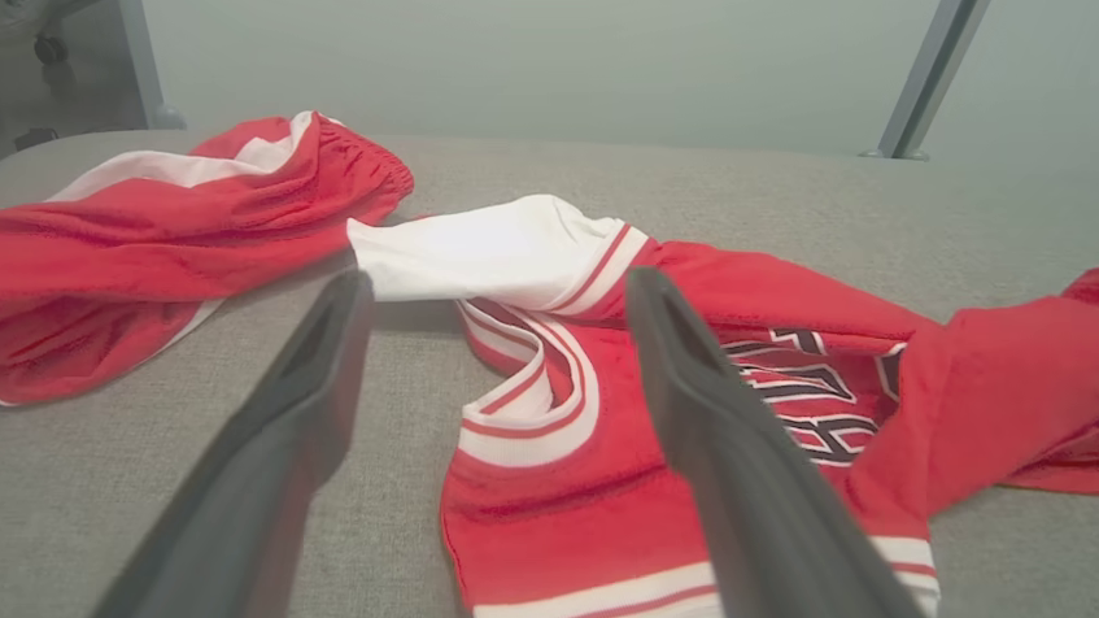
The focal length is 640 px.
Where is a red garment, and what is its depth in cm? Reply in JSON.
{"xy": [35, 295], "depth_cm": 24.5}
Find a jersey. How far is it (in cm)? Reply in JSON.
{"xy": [1062, 392], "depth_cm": 26.7}
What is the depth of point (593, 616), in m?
0.211
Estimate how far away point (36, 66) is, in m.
1.628
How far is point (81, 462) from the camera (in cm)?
25.0
